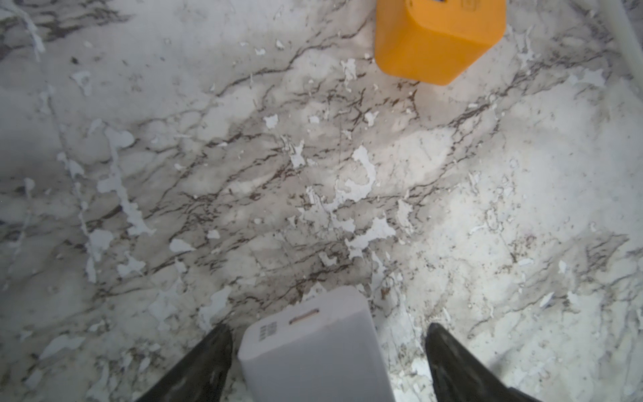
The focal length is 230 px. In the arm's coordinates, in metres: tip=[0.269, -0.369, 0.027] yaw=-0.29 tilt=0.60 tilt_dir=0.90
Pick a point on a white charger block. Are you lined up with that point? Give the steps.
White charger block: pixel (313, 351)
Where the gripper would land, going straight down: (325, 332)
Gap right in the picture ≈ -0.009 m
Gap up in the picture ≈ 0.001 m
Picture right, in the arm's axes = (cos(yaw), sin(yaw)) = (cos(-0.29), sin(-0.29)) = (0.958, -0.286)
Picture up, in the arm's axes = (-sin(yaw), cos(yaw)) = (0.286, 0.958)
Move = gap right * picture right + gap up * picture up = -0.009 * (0.958, -0.286) + 0.001 * (0.286, 0.958) = (-0.008, 0.004) m
Target = tip + move = (0.269, -0.369) + (-0.008, 0.004) = (0.261, -0.365) m
Length of the move = sqrt((-0.008)^2 + 0.004^2) = 0.009 m
Lined up (within 0.02 m)? 0.009 < 0.02, so yes
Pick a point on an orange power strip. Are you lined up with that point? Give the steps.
Orange power strip: pixel (438, 38)
Where the gripper would land, going straight down: (325, 332)
Gap right in the picture ≈ 0.043 m
Gap up in the picture ≈ 0.115 m
Picture right, in the arm's axes = (cos(yaw), sin(yaw)) = (cos(-0.29), sin(-0.29)) = (0.958, -0.286)
Picture up, in the arm's axes = (-sin(yaw), cos(yaw)) = (0.286, 0.958)
Move = gap right * picture right + gap up * picture up = 0.043 * (0.958, -0.286) + 0.115 * (0.286, 0.958) = (0.074, 0.098) m
Target = tip + move = (0.269, -0.369) + (0.074, 0.098) = (0.343, -0.271) m
Length of the move = sqrt(0.074^2 + 0.098^2) = 0.123 m
Lined up (within 0.02 m)? 0.123 >= 0.02, so no
